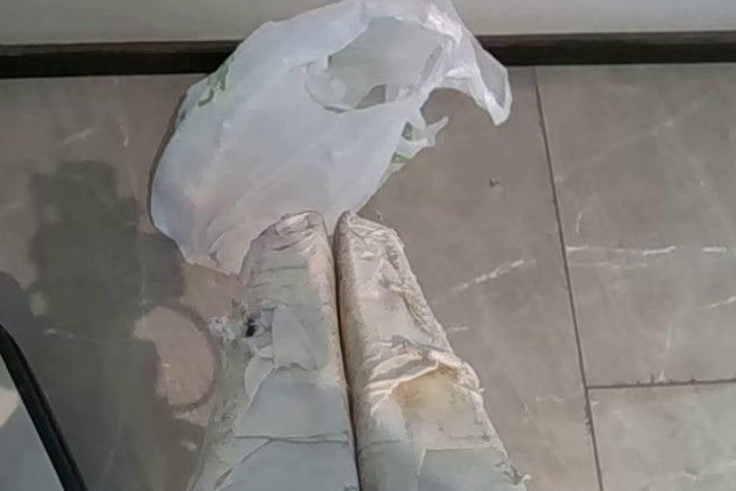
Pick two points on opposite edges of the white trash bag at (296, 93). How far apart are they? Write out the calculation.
Physical size: about 15.6 cm
Endpoints: (257, 30), (364, 202)
Size in pixels = sqrt((364 - 257)^2 + (202 - 30)^2) = 203 px
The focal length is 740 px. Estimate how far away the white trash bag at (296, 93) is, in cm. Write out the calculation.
Depth = focal length * physical size / size in pixels = 740 * 15.6 / 203 = 56.9 cm
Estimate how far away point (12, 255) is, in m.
0.76
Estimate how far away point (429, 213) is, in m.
0.79
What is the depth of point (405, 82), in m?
0.52
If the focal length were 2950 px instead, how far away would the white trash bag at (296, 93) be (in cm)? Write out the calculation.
Depth = focal length * physical size / size in pixels = 2950 * 15.6 / 203 = 226.7 cm
